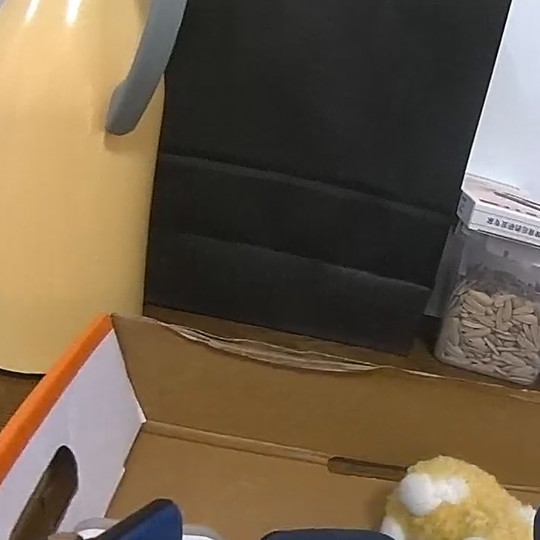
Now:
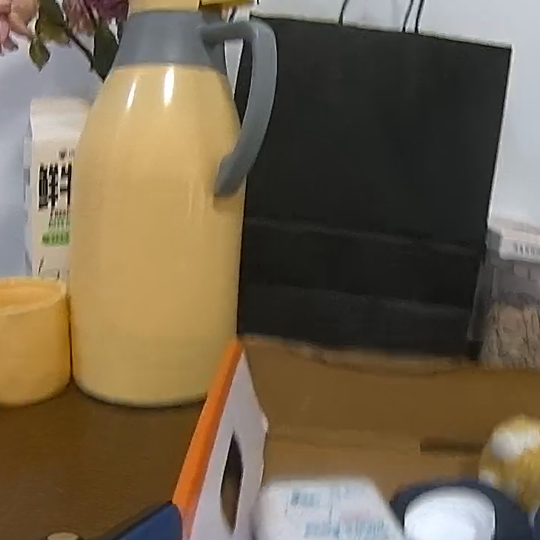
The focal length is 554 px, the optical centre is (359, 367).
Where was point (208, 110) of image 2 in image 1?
[114, 29]
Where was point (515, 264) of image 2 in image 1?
[490, 240]
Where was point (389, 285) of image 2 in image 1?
[335, 247]
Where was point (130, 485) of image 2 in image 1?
out of view
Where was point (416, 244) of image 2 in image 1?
[373, 201]
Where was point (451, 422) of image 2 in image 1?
[370, 435]
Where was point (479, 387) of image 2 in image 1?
[407, 399]
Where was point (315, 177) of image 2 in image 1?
[260, 113]
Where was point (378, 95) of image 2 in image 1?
[345, 21]
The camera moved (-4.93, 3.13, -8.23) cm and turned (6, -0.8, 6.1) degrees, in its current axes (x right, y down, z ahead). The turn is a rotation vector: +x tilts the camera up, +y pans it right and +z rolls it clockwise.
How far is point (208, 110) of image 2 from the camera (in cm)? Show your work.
Same point in image 1: (114, 29)
Lens distortion: too large to triangulate
Estimated depth ≈ 35.1 cm
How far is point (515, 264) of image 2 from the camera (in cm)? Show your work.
Same point in image 1: (490, 240)
Lens distortion: too large to triangulate
Estimated depth ≈ 50.2 cm
